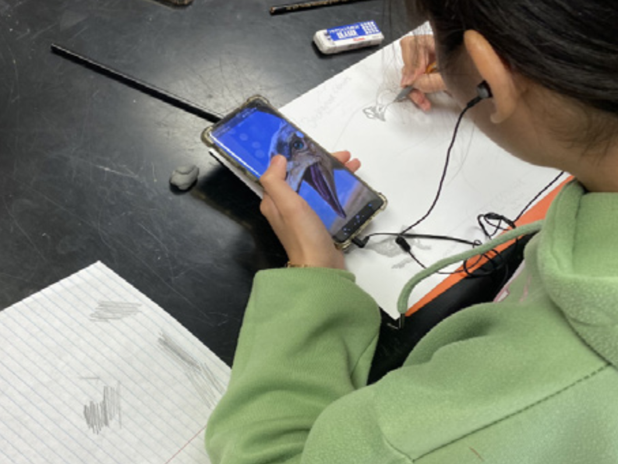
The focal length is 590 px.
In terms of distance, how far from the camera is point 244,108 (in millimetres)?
685

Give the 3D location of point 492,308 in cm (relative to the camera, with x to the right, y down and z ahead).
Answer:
(12, 5, 40)

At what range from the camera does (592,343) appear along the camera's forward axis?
1.06 feet

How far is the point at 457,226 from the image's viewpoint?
0.68 m

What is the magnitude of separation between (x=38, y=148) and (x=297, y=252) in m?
0.32

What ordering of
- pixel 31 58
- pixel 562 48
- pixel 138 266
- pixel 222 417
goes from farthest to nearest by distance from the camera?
1. pixel 31 58
2. pixel 138 266
3. pixel 222 417
4. pixel 562 48

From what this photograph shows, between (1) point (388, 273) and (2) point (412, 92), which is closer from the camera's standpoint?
(1) point (388, 273)

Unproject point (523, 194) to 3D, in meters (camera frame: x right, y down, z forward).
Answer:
(0.26, -0.05, 0.72)

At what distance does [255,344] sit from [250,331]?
0.02 metres

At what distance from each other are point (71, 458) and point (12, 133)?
379 millimetres

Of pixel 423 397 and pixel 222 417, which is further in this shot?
pixel 222 417

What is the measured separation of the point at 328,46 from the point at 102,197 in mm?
355

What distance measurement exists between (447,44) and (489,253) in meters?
0.34

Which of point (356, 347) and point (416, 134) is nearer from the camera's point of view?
point (356, 347)

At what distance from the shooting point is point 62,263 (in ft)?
1.97

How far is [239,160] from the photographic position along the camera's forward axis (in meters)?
0.66

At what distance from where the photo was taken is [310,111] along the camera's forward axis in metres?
0.74

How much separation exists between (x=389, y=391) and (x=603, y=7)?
0.25 m

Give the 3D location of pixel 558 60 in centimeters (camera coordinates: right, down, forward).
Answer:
(13, -9, 31)

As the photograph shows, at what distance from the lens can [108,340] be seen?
1.85 feet

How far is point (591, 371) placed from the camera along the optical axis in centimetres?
32

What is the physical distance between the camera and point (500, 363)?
0.35m

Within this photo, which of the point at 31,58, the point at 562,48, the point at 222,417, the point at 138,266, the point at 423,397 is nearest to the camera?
the point at 562,48
